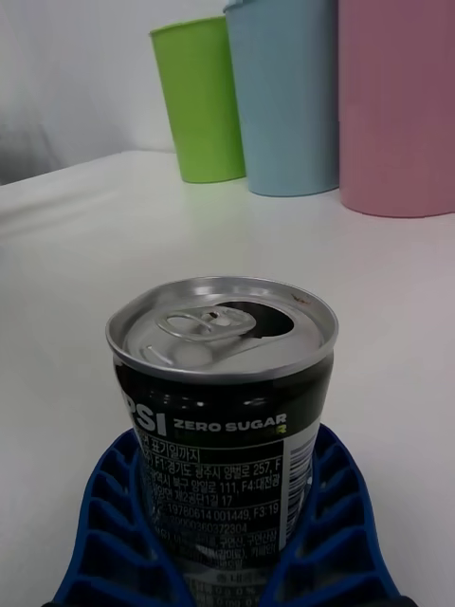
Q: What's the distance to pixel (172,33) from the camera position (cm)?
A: 51.6 centimetres
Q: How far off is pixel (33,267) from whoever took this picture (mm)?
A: 420 millimetres
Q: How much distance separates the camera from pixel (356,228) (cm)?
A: 38.6 centimetres
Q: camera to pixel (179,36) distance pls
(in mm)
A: 515 millimetres
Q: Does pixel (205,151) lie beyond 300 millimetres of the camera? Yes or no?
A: yes
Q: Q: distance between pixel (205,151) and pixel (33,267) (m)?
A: 0.329 metres
